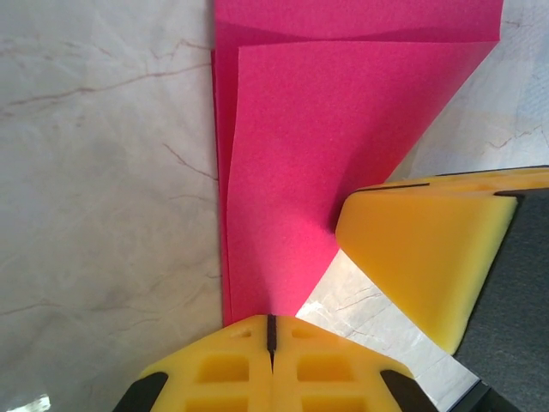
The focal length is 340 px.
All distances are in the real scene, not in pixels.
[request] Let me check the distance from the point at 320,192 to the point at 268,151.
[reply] Approx. 2.1 cm.
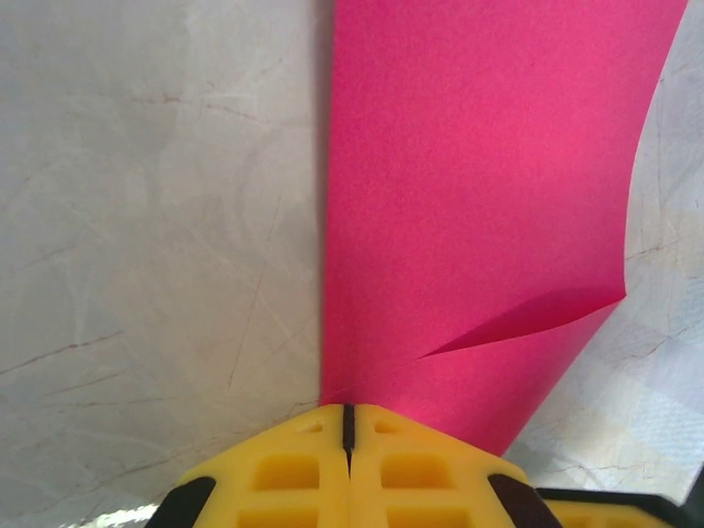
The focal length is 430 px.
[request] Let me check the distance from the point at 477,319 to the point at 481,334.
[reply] Approx. 0.5 cm.
